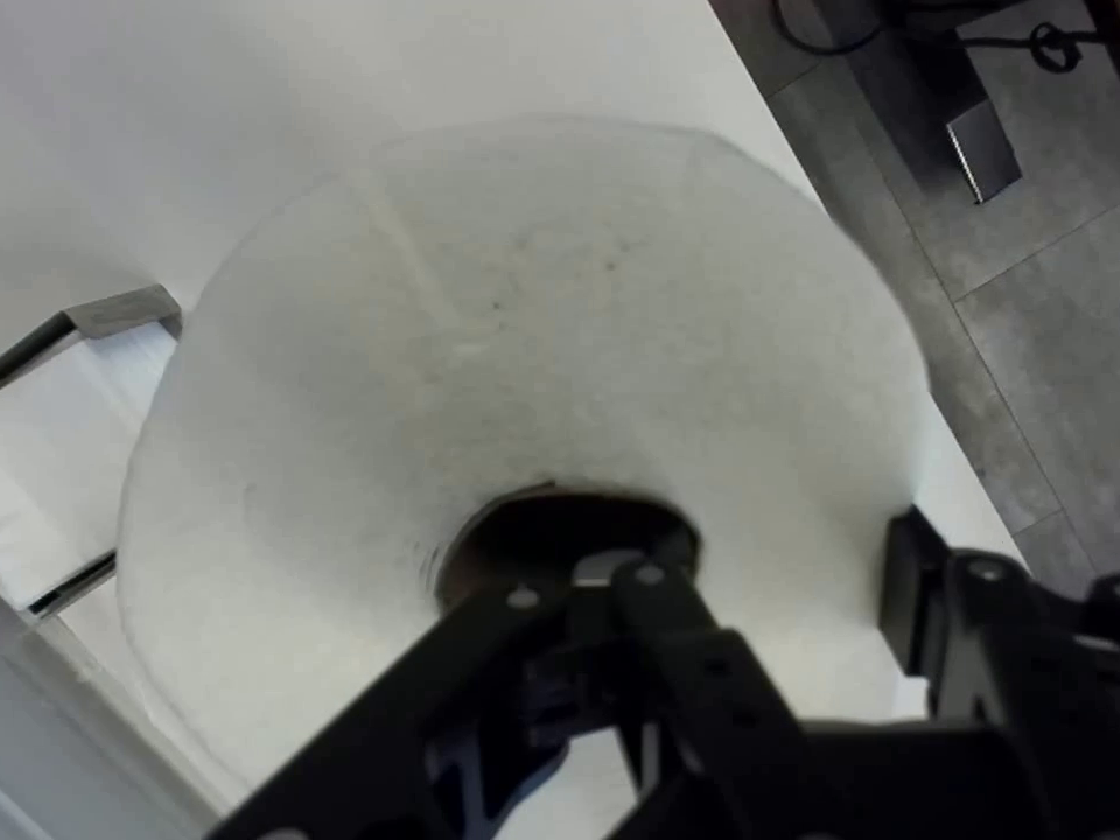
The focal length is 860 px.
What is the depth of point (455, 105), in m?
0.575
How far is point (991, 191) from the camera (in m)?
1.326
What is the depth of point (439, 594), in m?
0.147
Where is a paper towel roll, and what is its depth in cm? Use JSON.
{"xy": [561, 305], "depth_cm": 13.7}
